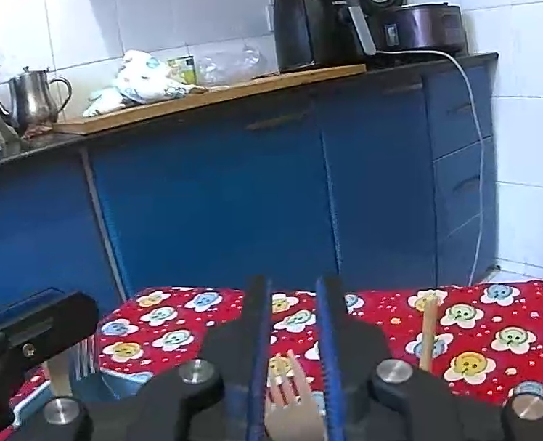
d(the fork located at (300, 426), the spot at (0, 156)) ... 22.9 inches
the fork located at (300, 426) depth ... 6.9 inches
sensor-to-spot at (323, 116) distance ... 35.2 inches
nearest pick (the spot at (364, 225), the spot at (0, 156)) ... the spot at (0, 156)
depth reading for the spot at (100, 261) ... 26.9 inches
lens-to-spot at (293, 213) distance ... 35.2 inches
